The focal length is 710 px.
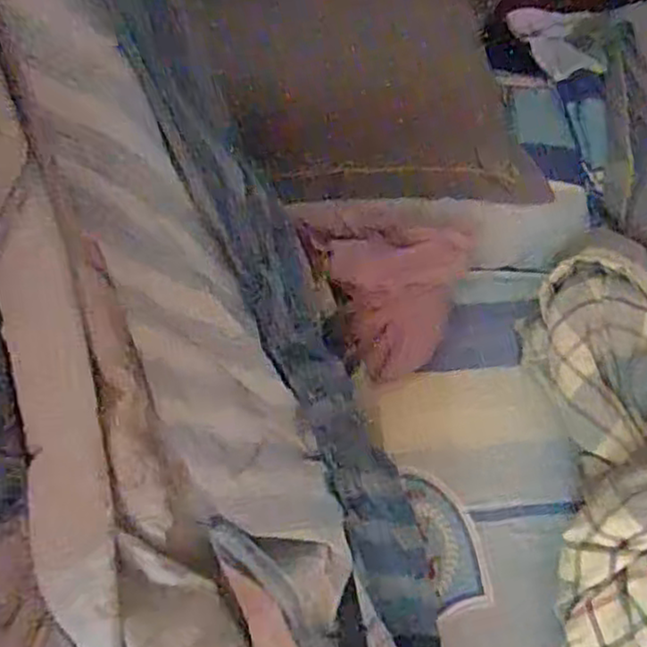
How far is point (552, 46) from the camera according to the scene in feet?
3.64

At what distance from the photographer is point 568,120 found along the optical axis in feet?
3.32

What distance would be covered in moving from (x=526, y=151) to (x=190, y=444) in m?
0.63

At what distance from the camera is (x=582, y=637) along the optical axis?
0.65 metres

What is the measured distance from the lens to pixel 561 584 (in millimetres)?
674

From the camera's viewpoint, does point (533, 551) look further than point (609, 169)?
No

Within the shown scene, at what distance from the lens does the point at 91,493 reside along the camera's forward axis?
0.60 m

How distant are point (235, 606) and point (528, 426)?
0.39 metres

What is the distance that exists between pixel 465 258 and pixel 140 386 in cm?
48.0

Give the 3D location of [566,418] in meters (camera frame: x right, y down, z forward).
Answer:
(0.281, 0.109, 0.788)

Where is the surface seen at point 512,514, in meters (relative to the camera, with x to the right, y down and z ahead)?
(0.210, 0.208, 0.766)

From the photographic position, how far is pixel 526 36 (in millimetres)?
1105

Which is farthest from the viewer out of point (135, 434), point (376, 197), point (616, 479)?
point (376, 197)

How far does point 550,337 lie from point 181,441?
45.5 centimetres

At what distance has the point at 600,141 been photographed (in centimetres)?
101.8

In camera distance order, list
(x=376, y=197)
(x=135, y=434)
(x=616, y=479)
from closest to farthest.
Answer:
(x=135, y=434), (x=616, y=479), (x=376, y=197)

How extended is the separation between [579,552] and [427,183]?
1.611ft

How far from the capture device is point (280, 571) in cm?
59.9

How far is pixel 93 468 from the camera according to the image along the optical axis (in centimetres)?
60.0

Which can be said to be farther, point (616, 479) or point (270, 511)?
point (616, 479)

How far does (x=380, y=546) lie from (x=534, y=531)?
0.19m

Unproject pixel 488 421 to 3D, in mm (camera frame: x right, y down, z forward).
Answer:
(197, 114, 819)

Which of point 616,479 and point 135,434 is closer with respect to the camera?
point 135,434
